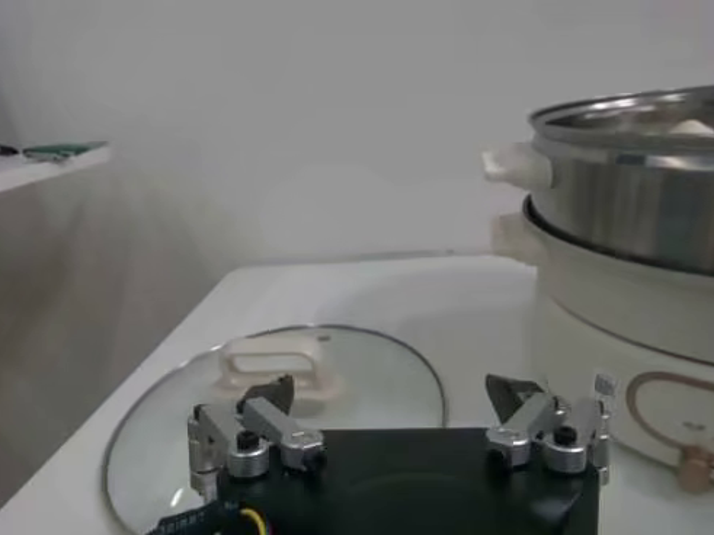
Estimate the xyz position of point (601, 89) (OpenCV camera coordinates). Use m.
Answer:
(0.310, -0.226, 0.598)

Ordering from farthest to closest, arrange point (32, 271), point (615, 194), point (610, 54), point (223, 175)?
point (32, 271) → point (223, 175) → point (610, 54) → point (615, 194)

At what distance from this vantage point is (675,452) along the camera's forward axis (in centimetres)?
28.9

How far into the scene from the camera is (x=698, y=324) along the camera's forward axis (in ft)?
0.846

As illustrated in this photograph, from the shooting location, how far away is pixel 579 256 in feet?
0.985

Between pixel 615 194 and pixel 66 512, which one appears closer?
pixel 615 194

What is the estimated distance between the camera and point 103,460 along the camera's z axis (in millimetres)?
373

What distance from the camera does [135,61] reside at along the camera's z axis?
0.668m

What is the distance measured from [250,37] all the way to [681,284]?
58.6 centimetres

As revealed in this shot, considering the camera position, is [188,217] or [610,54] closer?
[610,54]

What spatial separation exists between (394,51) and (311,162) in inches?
7.26

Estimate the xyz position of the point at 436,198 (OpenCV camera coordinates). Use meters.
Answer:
(0.114, -0.098, 0.680)

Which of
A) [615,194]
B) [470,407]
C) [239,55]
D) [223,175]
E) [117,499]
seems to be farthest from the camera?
[223,175]

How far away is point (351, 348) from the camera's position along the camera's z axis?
0.488 m

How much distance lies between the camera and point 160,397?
44.4cm

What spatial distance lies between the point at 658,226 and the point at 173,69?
25.06 inches

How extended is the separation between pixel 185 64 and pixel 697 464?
2.309 ft

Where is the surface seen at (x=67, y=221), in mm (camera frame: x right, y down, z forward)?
(-466, -74, 775)

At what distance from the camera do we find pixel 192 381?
1.528ft

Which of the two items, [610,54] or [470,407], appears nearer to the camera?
[470,407]

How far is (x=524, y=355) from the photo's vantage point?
452 mm

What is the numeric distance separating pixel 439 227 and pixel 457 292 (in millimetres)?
140

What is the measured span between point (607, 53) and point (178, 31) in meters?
0.555
